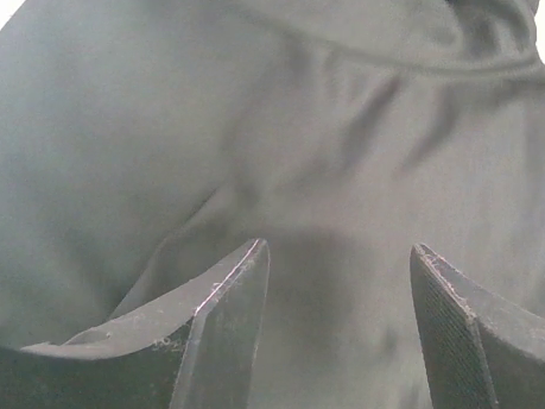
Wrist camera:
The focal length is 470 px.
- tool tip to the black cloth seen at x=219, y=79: 8.3 cm
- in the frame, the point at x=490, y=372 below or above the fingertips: below
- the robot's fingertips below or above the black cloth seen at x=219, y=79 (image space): below
